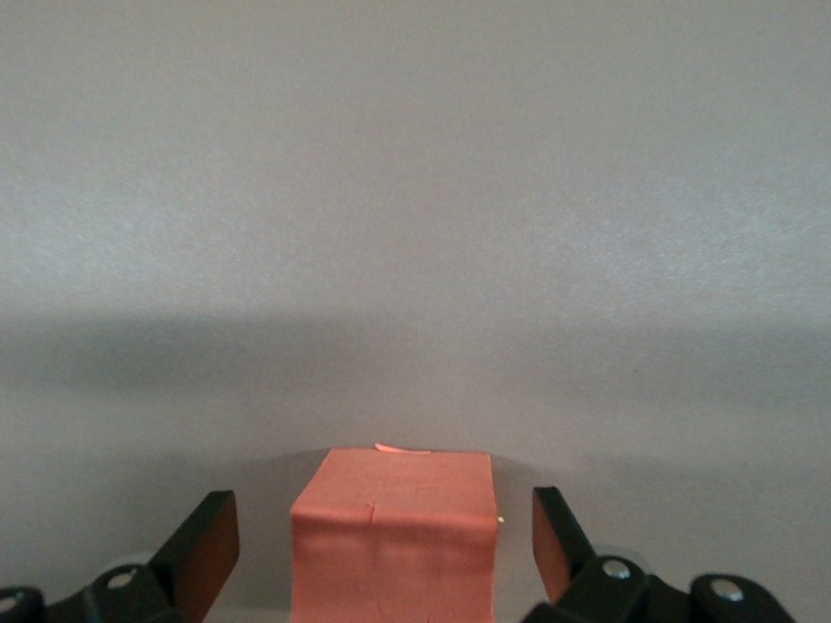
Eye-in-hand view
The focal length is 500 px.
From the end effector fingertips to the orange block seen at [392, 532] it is 0.8 inches.
